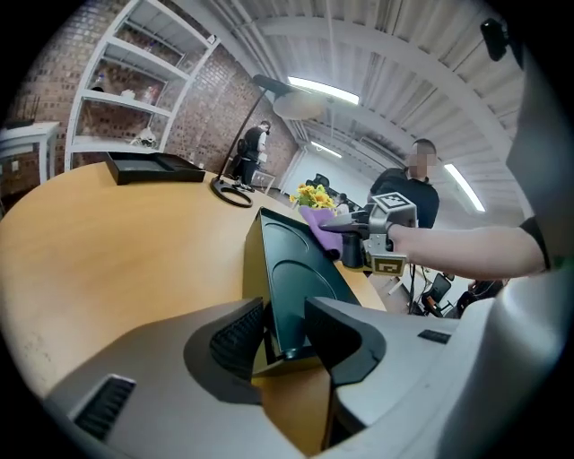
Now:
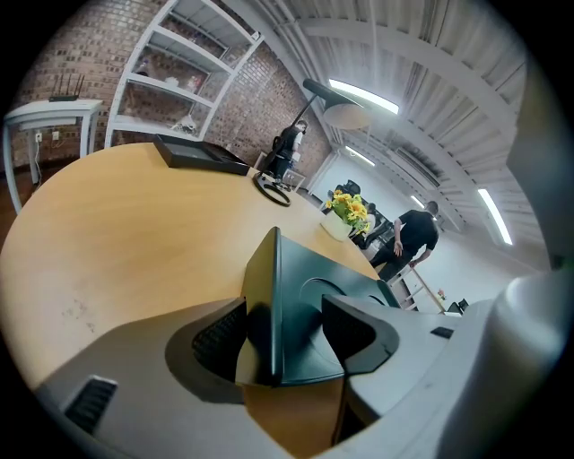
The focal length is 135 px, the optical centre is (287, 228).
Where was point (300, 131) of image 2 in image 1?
[264, 131]
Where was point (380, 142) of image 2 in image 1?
[344, 133]
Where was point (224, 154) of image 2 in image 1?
[178, 163]
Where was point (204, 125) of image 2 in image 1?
[164, 136]
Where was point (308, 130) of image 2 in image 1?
[272, 130]
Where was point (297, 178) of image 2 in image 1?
[267, 179]
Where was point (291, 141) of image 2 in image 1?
[255, 142]
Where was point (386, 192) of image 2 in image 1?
[356, 181]
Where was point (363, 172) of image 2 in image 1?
[331, 165]
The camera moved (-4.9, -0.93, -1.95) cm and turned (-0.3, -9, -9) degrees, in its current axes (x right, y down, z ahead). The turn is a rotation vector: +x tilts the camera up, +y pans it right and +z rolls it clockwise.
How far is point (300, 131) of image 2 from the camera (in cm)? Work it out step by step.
Match in image 1: (264, 131)
Lens distortion: too large to triangulate
Depth ≈ 207.7 cm
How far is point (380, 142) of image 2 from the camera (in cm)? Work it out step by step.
Match in image 1: (344, 133)
Lens distortion: too large to triangulate
Depth ≈ 298.8 cm
